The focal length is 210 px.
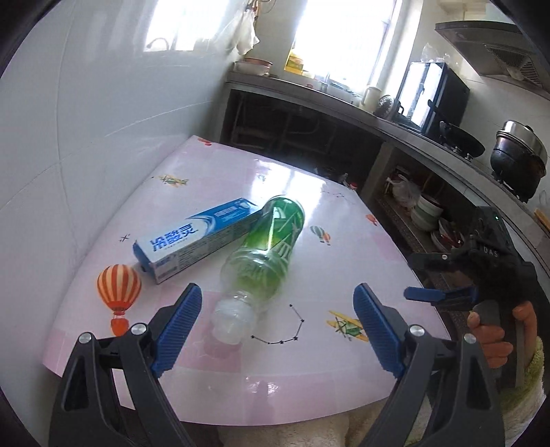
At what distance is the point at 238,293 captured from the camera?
186 mm

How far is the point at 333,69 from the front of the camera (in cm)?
132.1

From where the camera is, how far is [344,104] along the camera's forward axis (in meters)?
1.02

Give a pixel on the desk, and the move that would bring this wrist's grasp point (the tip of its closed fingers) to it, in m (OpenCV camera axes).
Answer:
[344, 248], offset (0.128, -0.003, 0.247)

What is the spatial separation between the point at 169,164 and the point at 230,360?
17.63 inches

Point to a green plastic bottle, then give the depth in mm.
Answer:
(264, 254), 210 mm

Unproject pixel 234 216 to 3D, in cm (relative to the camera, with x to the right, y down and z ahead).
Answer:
(-5.8, -2.1, 30.2)

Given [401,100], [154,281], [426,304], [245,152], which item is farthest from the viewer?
[401,100]

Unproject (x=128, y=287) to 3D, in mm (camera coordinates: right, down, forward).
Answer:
(-166, 64, 192)

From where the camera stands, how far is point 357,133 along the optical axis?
4.498ft

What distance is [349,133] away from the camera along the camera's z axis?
1385mm

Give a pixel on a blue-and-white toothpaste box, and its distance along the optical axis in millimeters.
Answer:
[196,239], 242 millimeters

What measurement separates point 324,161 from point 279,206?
1.38 meters

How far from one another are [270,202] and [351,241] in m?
0.19

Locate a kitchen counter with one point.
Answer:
[344, 100]

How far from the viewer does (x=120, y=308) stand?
0.554ft

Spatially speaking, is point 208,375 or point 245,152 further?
point 245,152

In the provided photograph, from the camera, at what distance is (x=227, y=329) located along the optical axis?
0.17m

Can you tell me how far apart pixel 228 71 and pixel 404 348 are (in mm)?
1283

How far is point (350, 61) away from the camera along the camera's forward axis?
1274mm

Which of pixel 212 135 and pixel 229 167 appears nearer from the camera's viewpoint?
pixel 229 167
